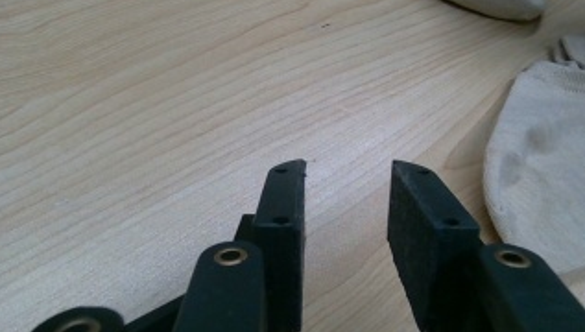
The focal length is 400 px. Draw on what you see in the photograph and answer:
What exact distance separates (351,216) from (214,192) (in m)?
0.06

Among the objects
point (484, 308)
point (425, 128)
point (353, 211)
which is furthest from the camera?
point (425, 128)

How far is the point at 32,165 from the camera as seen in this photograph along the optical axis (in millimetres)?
164

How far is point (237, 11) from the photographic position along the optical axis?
0.23m

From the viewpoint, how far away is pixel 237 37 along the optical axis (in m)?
0.22

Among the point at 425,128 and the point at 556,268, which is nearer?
the point at 556,268

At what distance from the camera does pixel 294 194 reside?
0.09 meters

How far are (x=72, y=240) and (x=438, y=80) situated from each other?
7.35 inches

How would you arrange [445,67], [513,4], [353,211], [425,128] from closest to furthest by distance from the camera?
[353,211], [425,128], [445,67], [513,4]

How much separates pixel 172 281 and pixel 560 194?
16.6 cm

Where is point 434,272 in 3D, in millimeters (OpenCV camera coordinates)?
(27, 20, 75)

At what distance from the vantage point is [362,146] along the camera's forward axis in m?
0.18

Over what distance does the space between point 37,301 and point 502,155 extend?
0.19 metres

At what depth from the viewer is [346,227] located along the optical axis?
16.0cm

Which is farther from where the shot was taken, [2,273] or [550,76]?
[550,76]

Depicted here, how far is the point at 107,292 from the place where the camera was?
139mm

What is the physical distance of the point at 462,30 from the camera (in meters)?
0.24

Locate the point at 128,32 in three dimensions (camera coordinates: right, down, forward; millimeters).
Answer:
(-85, -70, 213)

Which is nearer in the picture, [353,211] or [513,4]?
[353,211]

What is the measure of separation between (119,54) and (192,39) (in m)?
0.04

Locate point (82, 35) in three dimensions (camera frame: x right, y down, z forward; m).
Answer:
(-0.106, -0.066, 0.208)

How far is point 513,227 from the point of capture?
0.16 metres

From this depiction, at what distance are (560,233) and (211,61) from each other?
0.18m
